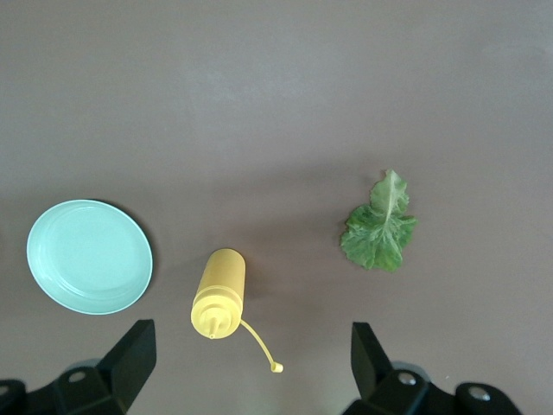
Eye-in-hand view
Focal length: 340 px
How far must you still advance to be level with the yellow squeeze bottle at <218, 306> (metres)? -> 0.231 metres ahead.
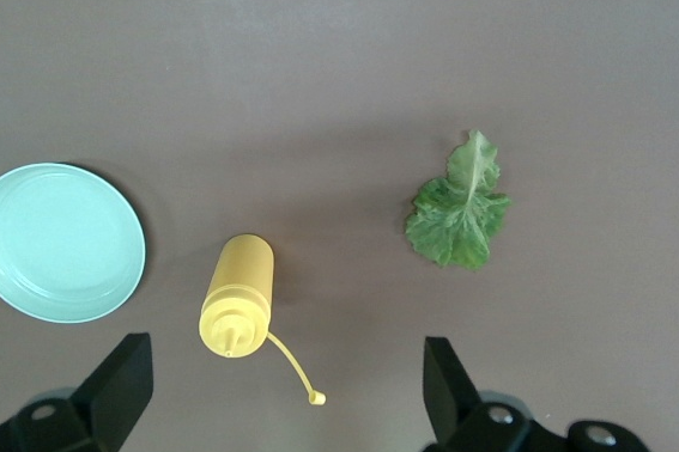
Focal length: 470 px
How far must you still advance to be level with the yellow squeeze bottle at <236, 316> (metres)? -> 0.231 metres ahead.
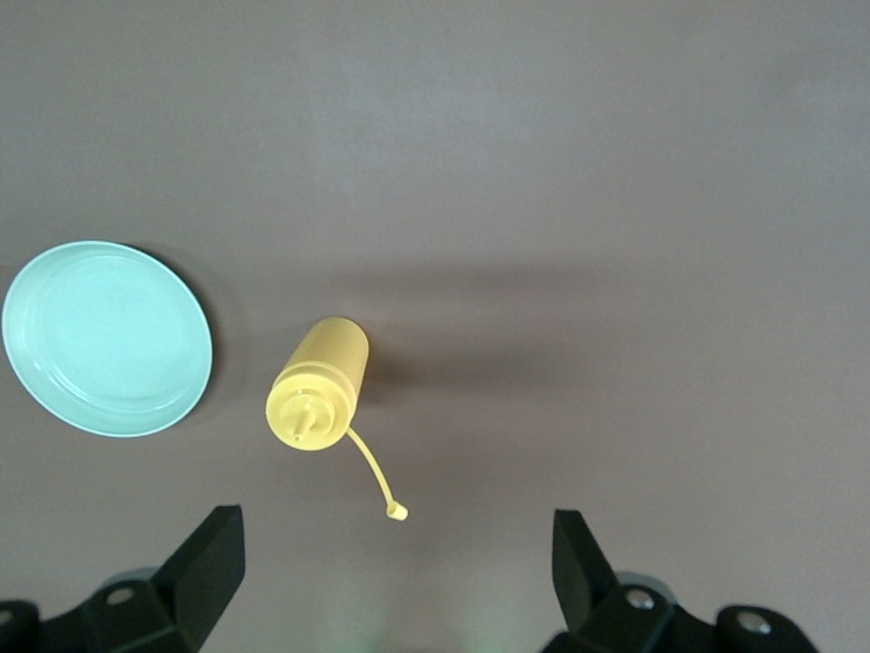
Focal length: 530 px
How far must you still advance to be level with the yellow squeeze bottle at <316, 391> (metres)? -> 0.215 metres ahead.
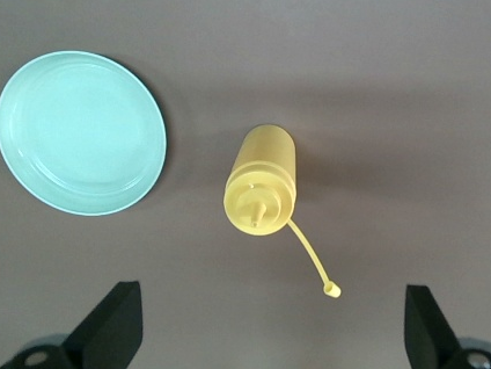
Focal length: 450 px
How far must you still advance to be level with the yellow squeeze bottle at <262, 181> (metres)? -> 0.226 metres ahead.
